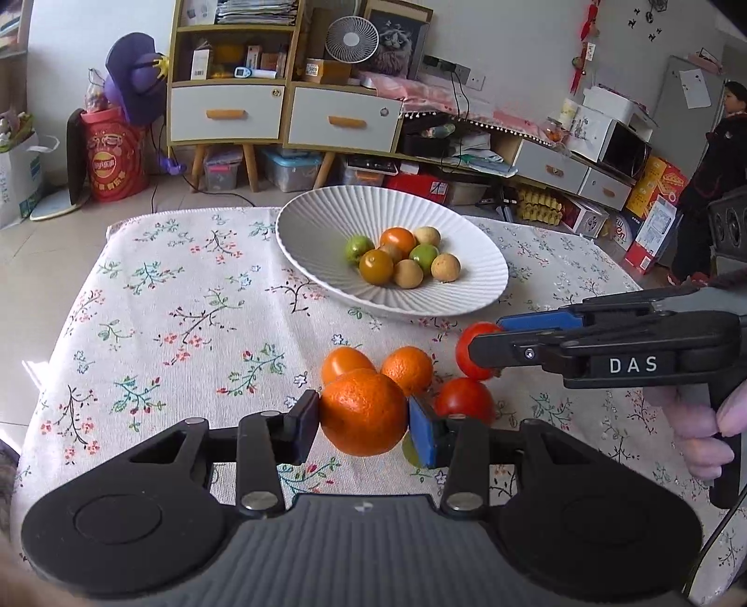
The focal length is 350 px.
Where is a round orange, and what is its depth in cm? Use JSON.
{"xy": [343, 359], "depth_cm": 20.7}
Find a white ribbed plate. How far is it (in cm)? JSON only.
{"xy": [317, 222], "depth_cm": 31.6}
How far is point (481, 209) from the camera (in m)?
1.391
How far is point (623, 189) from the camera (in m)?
1.445
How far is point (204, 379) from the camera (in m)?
0.204
